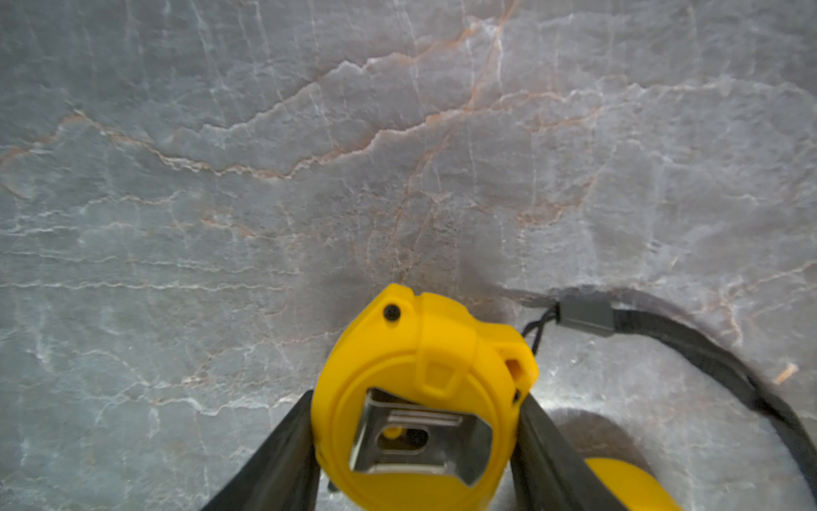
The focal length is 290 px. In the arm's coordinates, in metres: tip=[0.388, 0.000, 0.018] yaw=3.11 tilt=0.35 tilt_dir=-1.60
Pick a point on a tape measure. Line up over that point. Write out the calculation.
Tape measure: at (415, 349)
Where the gripper would land: (412, 409)
Error right in the image ~ 0.001 m
Error up in the image ~ 0.029 m
Image right, in the arm's axes = (cos(yaw), sin(yaw)) = (cos(3.11), sin(3.11)) = (-1.000, 0.032)
Image up, in the arm's axes = (-sin(yaw), cos(yaw)) = (-0.032, -1.000)
Move = error right * image right + error up * image up = 0.001 * (-1.000, 0.032) + 0.029 * (-0.032, -1.000) = (-0.002, -0.029) m
Goal = tip + move = (0.388, 0.000) + (-0.002, -0.029) = (0.386, -0.029) m
Distance to move = sqrt((-0.002)**2 + (-0.029)**2) = 0.029 m
Lined up to begin with (within 0.02 m)? 0.029 >= 0.02, so no
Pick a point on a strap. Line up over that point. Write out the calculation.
Strap: at (689, 343)
Where the gripper would land: (412, 409)
Error right in the image ~ 0.093 m
Error up in the image ~ 0.019 m
Image right, in the arm's axes = (cos(yaw), sin(yaw)) = (cos(3.11), sin(3.11)) = (-1.000, 0.032)
Image up, in the arm's axes = (-sin(yaw), cos(yaw)) = (-0.032, -1.000)
Move = error right * image right + error up * image up = 0.093 * (-1.000, 0.032) + 0.019 * (-0.032, -1.000) = (-0.094, -0.016) m
Goal = tip + move = (0.388, 0.000) + (-0.094, -0.016) = (0.294, -0.016) m
Distance to move = sqrt((-0.094)**2 + (-0.016)**2) = 0.095 m
Lined up to begin with (within 0.02 m)? 0.095 >= 0.02, so no
